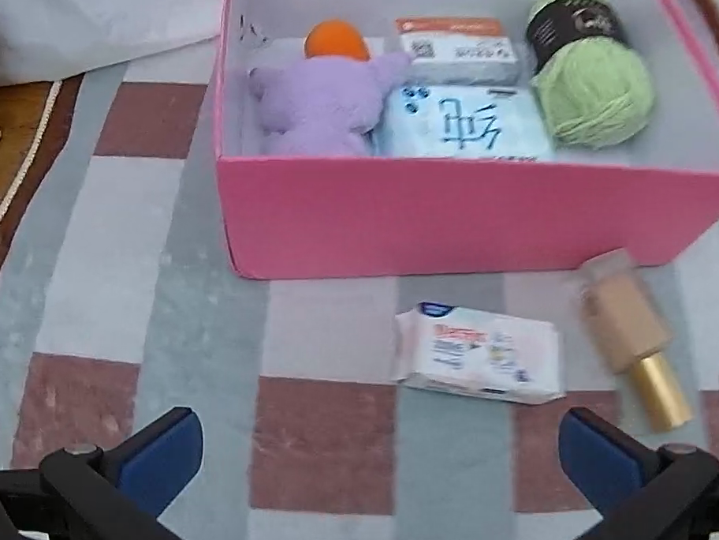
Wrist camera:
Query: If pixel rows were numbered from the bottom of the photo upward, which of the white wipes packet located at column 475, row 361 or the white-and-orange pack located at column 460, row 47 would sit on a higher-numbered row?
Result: the white-and-orange pack
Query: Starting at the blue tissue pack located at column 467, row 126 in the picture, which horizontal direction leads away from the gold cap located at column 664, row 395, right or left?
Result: left
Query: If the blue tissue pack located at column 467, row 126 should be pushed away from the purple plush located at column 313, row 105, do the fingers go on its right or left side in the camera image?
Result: left
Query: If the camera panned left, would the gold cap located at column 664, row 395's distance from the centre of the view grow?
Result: yes
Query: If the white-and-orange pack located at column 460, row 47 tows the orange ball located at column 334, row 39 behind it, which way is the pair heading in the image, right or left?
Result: right
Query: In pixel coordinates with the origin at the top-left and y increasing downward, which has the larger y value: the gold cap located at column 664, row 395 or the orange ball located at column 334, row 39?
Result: the gold cap
